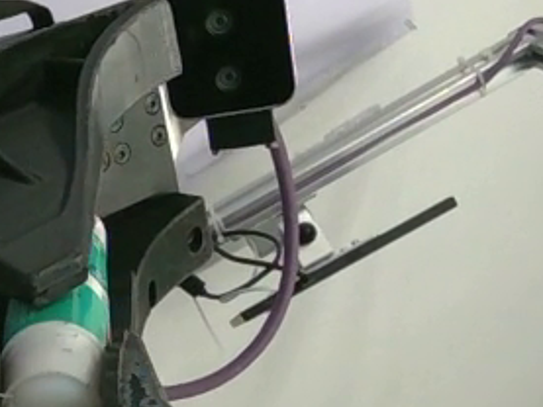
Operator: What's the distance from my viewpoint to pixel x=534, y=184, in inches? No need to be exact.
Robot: about 52 in
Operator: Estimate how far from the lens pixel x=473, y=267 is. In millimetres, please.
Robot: about 1356 mm
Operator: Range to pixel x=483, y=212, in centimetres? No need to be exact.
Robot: about 131 cm
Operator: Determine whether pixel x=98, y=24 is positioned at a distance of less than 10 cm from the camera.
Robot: no
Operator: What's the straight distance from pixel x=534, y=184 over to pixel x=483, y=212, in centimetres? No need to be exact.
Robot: about 8 cm
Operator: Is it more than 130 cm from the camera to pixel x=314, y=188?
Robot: no
